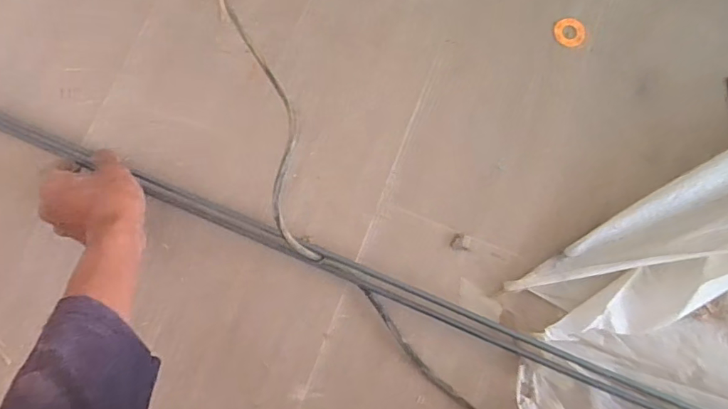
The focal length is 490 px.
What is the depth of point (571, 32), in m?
0.52
